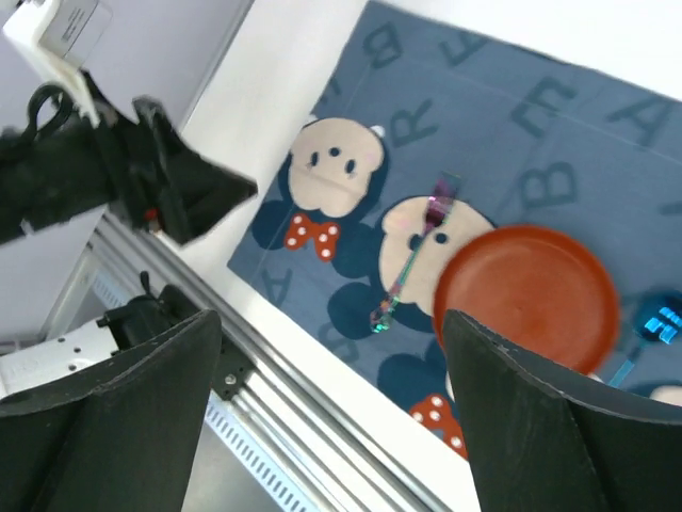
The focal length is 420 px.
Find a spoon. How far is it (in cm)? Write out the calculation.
Position in the image: (441, 200)
Opposite edges: (376, 331), (454, 175)
Size in the image = sqrt((454 - 376)^2 + (331 - 175)^2) = 174 px
True size ≈ 20.3 cm
Depth = focal length * true size / size in the image = 420 * 20.3 / 174 = 49.0 cm
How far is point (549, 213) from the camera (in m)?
0.431
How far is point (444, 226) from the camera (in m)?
0.476
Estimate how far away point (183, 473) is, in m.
0.114
